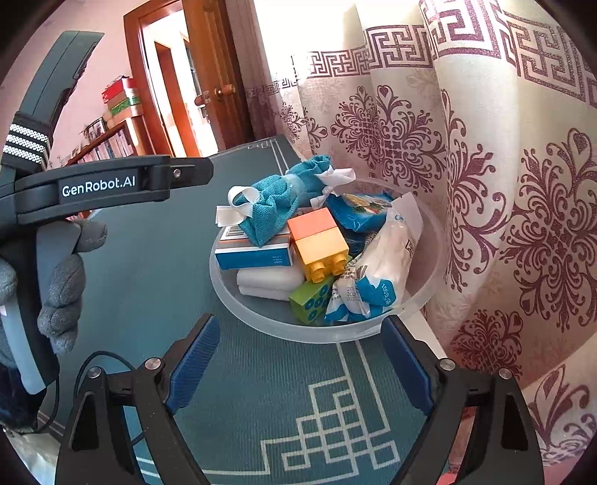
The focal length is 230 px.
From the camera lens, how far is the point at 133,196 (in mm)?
87

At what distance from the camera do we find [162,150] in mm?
1402

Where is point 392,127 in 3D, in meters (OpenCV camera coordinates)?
(0.101, -0.135, 0.208)

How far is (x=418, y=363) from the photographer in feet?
0.232

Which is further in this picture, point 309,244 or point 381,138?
point 381,138

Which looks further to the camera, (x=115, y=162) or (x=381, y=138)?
(x=381, y=138)

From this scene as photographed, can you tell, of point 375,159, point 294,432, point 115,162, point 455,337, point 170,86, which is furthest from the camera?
point 170,86

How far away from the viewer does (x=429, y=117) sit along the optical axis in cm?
17.5

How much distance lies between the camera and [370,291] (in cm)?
13.1

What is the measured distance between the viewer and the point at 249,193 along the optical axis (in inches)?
6.36

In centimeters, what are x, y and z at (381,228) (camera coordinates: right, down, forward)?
(7.2, -2.1, 19.0)

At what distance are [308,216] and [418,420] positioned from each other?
0.543 feet

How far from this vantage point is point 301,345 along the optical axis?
0.553 ft

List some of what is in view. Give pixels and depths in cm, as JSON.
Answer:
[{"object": "green brick", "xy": [312, 302], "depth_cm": 16.6}, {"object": "white sponge", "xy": [269, 280], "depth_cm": 18.7}]

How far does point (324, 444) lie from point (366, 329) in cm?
8.3

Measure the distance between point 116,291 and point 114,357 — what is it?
0.116 metres

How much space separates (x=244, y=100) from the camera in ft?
3.377

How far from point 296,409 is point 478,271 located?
0.489 ft
